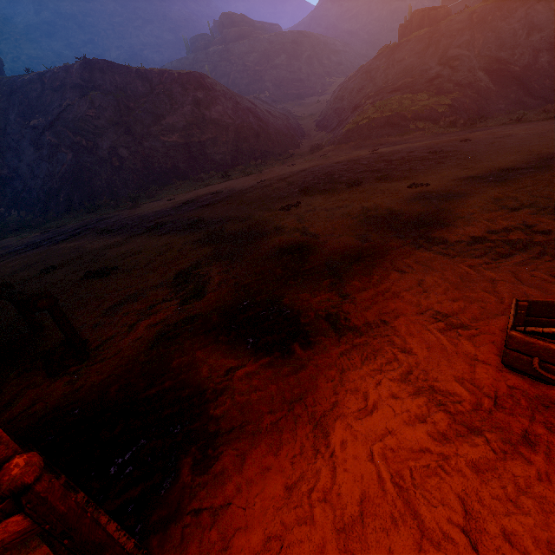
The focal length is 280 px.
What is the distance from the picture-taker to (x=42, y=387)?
10.5 ft

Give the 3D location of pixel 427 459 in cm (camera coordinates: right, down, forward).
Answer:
(94, 114, 174)

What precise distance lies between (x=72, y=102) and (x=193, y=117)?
11.7m

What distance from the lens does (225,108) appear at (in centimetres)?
2652

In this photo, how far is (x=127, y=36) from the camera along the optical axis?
6938 cm

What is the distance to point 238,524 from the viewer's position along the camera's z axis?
1652mm

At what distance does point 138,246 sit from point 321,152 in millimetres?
19534

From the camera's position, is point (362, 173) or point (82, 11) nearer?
point (362, 173)

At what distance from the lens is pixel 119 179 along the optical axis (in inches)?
876

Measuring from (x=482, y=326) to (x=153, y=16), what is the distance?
103130 mm

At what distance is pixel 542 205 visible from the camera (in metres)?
4.35

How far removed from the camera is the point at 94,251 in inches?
348

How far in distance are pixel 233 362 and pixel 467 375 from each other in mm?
2092

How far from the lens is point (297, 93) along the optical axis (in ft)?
164

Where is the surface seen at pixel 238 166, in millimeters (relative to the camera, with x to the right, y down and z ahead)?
(-3401, -9819, 24453)

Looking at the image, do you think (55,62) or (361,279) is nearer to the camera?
(361,279)

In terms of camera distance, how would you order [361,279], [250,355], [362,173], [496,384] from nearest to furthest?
[496,384]
[250,355]
[361,279]
[362,173]

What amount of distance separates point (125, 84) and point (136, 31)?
206ft

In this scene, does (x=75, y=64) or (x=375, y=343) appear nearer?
(x=375, y=343)

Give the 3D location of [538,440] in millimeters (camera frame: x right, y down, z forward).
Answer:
(1611, 1002, 1710)

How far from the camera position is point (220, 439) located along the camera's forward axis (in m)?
2.18

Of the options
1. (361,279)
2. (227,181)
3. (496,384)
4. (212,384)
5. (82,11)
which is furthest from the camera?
(82,11)

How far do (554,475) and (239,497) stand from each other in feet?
5.96
